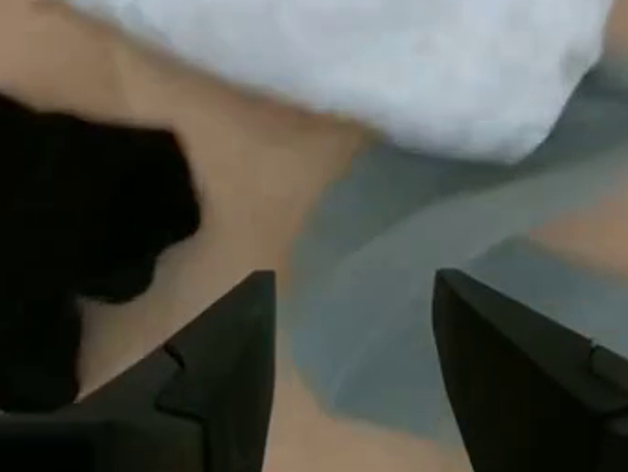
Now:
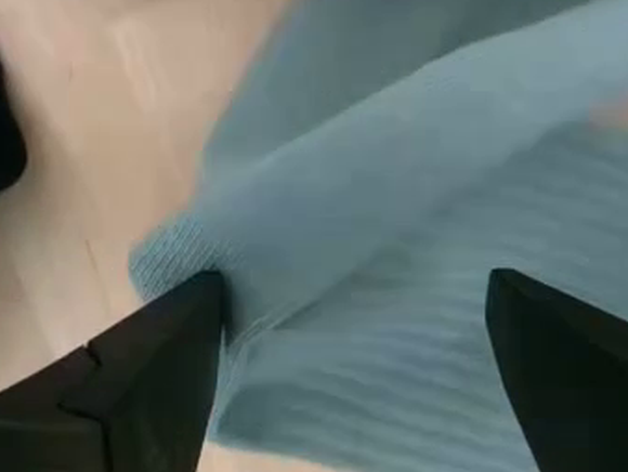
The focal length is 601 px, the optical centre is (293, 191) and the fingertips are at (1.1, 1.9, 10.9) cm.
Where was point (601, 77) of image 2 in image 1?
[531, 216]
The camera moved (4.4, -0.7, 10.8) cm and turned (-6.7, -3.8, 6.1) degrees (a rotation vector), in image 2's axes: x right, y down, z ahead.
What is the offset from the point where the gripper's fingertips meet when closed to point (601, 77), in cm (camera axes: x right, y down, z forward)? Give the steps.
Match in image 1: (531, 216)
Lens distortion: small, but the point shifts too little to triangulate reliably
Depth ≈ 10.9 cm
Right of the camera = (x − centre x) × depth ÷ focal length = (601 − 293) × 10.9 ÷ 601 = 5.6 cm
Down from the camera = (y − centre y) × depth ÷ focal length = (77 − 191) × 10.9 ÷ 601 = -2.1 cm
Offset = (right, down, depth) − fingertips = (5.6, -2.1, 10.9) − (1.1, 1.9, 10.9) = (4.5, -4.0, 0.0) cm
Between the fingers? no
